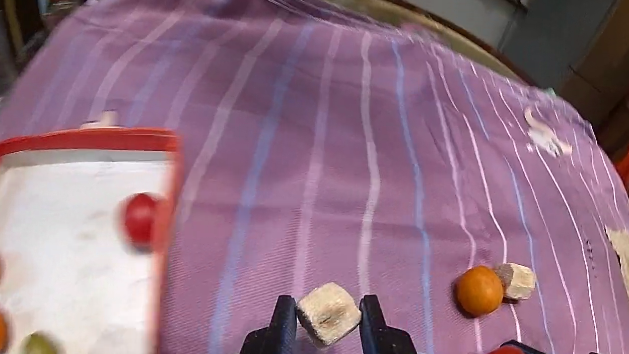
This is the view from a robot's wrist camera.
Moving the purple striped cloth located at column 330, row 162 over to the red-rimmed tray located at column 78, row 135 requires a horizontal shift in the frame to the left.
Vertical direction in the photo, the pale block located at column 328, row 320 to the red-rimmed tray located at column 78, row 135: up.
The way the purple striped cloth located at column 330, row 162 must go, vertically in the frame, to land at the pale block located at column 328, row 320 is down.
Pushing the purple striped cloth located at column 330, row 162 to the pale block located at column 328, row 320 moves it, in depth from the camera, closer
